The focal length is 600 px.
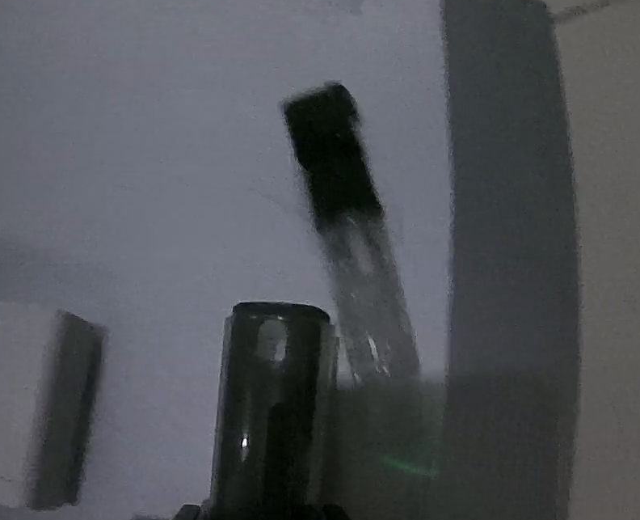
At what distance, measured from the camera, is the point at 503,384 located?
194 millimetres

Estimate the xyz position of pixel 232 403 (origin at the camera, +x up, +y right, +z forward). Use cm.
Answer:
(-3.2, -2.0, 13.2)

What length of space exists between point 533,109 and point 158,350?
0.555ft

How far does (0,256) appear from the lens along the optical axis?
20.4 centimetres

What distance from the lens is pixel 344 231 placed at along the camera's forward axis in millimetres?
206

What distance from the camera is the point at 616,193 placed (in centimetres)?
22.0

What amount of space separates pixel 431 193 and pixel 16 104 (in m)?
0.170

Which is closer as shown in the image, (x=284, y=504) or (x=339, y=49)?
(x=284, y=504)

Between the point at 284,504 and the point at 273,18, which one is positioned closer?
the point at 284,504

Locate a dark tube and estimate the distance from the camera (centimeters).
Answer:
(267, 465), 12.6 centimeters

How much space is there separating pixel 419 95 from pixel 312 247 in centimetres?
7.6

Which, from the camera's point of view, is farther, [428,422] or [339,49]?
[339,49]

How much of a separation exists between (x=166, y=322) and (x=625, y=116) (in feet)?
0.666

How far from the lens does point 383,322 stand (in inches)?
7.76

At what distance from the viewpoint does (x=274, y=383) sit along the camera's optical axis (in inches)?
5.15

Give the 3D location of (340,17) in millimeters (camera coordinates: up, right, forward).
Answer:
(101, 10, 236)

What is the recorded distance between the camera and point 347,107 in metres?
0.220

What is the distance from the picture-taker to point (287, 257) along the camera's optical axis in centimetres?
20.3

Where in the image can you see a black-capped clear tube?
(347, 222)
